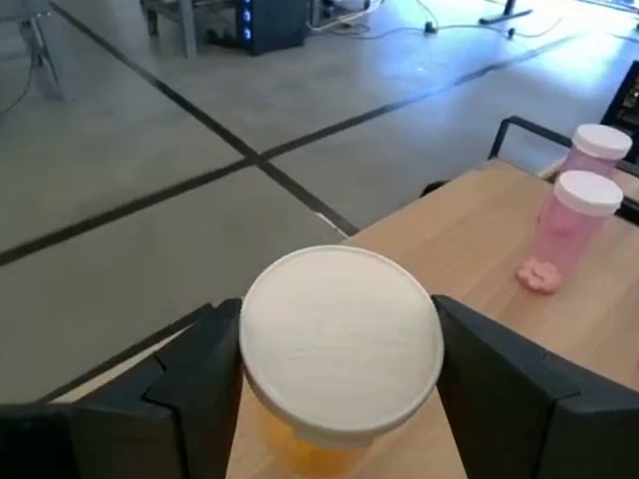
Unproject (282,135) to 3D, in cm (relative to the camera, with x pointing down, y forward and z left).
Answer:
(-55.2, 232.1, 19.8)

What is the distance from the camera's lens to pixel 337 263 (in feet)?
0.348

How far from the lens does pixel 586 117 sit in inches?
106.64

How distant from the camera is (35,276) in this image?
146.7 cm

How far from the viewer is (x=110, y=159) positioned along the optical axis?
2043mm

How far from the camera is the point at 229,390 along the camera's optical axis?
8.9 cm

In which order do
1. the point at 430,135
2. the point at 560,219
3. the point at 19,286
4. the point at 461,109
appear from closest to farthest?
the point at 560,219 < the point at 19,286 < the point at 430,135 < the point at 461,109

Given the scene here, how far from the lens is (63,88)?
240.5 cm

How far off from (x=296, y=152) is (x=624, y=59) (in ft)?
9.607

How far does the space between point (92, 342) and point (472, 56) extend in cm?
323.8

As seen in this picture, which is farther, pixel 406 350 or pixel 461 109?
pixel 461 109

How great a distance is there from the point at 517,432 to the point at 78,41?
12.804 feet

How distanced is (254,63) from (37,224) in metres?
1.925

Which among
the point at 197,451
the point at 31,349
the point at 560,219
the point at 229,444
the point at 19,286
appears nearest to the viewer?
the point at 197,451

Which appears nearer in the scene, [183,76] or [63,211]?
[63,211]

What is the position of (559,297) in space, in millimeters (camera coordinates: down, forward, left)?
(31, 237, -125)

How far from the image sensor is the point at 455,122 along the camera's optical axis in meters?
2.551

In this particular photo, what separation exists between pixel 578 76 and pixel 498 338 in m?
3.752

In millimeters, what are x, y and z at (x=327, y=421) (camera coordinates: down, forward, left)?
(34, 83, -1)

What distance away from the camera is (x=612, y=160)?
0.794ft

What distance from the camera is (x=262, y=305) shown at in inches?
3.84

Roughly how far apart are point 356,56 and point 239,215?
1.970 metres

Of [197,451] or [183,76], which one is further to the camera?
[183,76]
